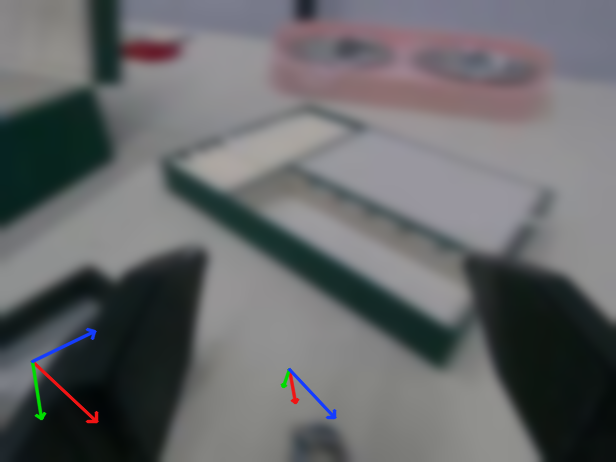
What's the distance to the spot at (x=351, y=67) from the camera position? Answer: roughly 44.7 cm
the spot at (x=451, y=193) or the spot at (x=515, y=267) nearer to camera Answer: the spot at (x=515, y=267)
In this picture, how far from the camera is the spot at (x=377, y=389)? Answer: roughly 15.7 cm
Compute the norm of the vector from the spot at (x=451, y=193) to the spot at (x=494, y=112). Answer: roughly 22.6 cm
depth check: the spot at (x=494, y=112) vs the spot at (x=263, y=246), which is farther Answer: the spot at (x=494, y=112)
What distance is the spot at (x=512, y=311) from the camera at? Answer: roughly 8.1 cm
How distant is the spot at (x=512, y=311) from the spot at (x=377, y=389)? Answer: roughly 9.2 cm
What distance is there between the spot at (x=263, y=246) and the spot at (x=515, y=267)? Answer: roughly 15.3 cm
